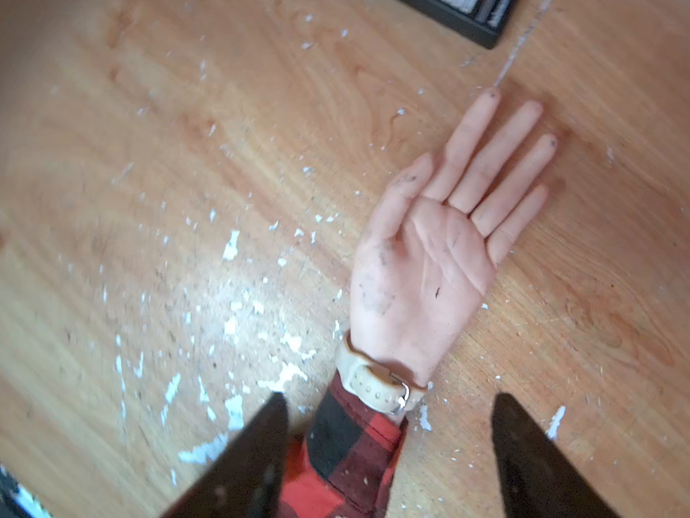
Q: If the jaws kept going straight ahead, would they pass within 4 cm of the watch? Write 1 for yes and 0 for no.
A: 0
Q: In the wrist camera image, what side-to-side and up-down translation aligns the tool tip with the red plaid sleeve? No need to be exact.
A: Just 3 cm left and 10 cm down.
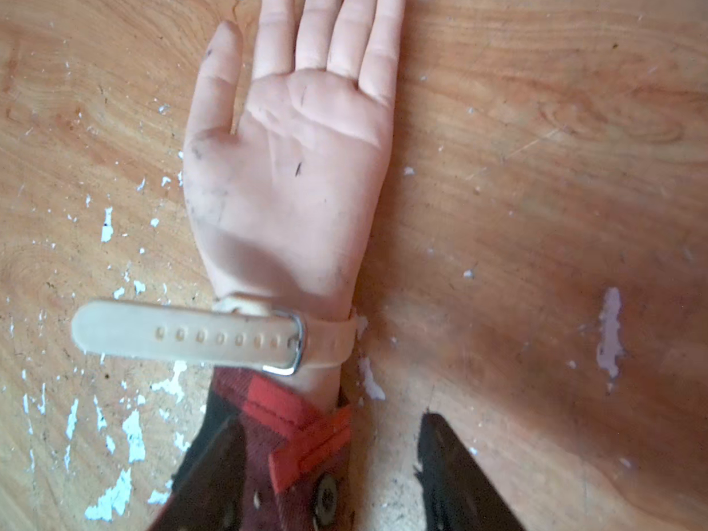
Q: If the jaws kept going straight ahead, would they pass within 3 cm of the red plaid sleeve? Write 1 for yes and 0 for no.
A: 0
